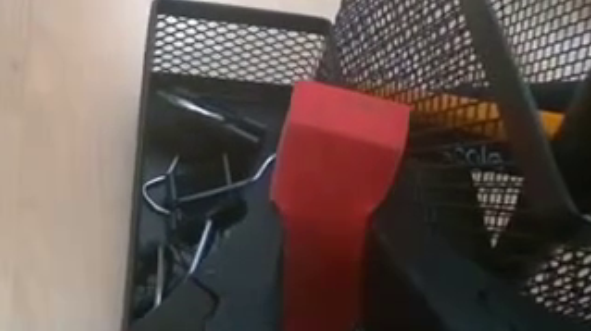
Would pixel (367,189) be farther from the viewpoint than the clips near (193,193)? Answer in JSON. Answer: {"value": false}
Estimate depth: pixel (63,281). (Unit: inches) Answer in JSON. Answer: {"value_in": 6.0}
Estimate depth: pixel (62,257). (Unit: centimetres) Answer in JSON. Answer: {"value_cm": 15.6}
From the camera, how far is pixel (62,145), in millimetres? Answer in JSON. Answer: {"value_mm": 175}
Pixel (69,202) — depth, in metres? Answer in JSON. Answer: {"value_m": 0.165}
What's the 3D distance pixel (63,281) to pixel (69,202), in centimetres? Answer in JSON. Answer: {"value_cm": 2.4}
